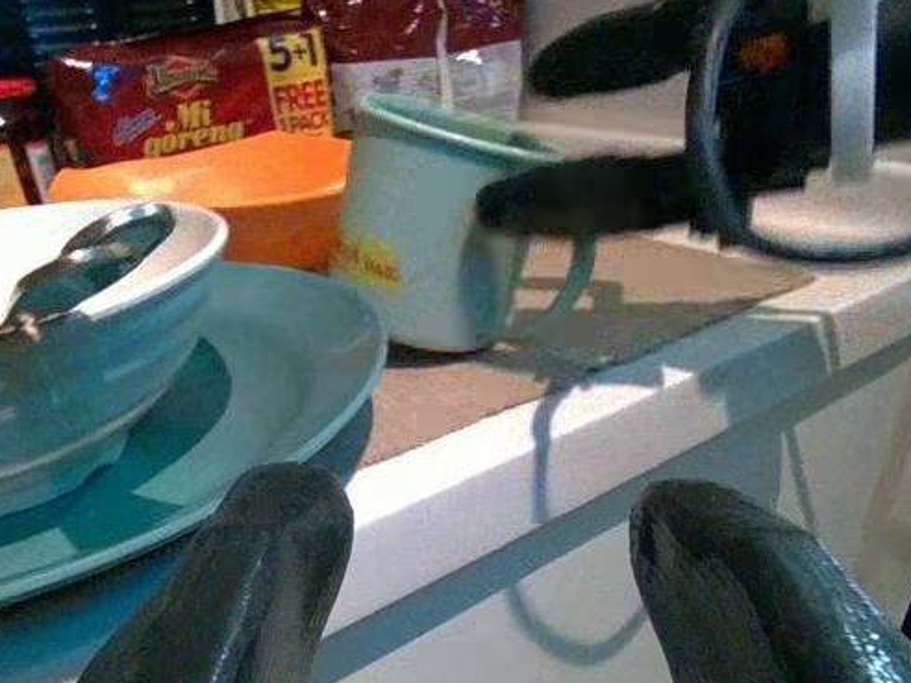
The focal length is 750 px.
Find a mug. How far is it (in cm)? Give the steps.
Pixel: (439, 273)
Opposite edges: (344, 206), (528, 247)
Size in pixels = √((528 - 344)² + (247 - 206)²) = 189 px
Physical size ≈ 7.0 cm
Distance from the camera = focal length · physical size / size in pixels = 750 · 7.0 / 189 = 27.8 cm
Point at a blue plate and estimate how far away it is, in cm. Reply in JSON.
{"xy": [282, 369], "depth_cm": 27.5}
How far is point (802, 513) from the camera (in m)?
0.422
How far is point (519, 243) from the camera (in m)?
0.279
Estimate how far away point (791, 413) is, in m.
0.360
